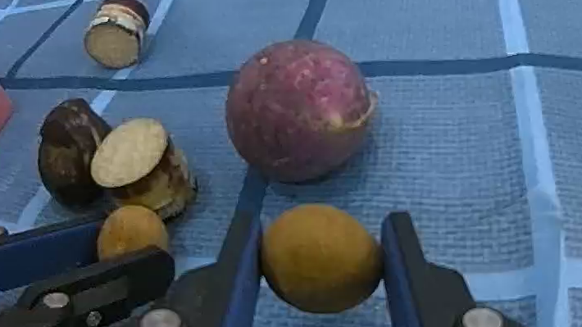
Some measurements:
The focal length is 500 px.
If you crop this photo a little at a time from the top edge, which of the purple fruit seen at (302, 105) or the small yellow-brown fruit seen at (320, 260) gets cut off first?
The purple fruit.

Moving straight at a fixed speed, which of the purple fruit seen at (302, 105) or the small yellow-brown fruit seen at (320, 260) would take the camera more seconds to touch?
The purple fruit.

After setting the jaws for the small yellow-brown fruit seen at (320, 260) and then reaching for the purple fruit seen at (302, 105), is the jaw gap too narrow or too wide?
Too narrow.

